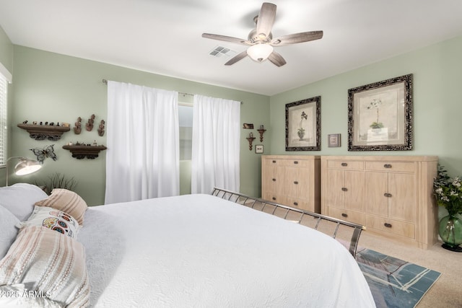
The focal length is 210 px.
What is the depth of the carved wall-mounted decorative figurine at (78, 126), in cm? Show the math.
Opposite edges: (78, 116), (78, 134)
Real size ≈ 25.5 cm
Size in pixels = 134 - 116 = 18 px
Distance from the camera = focal length × real size / size in pixels = 210 × 25.5 / 18 = 297.5 cm
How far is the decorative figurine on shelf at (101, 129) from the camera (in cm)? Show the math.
Opposite edges: (101, 119), (100, 136)
Real size ≈ 25.5 cm
Size in pixels = √((101 - 100)² + (136 - 119)²) = 17 px
Distance from the camera = focal length × real size / size in pixels = 210 × 25.5 / 17 = 315.0 cm
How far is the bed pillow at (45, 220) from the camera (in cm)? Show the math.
Opposite edges: (16, 225), (77, 234)
Real size ≈ 36.9 cm
Size in pixels = √((77 - 16)² + (234 - 225)²) = 62 px
Distance from the camera = focal length × real size / size in pixels = 210 × 36.9 / 62 = 125.0 cm
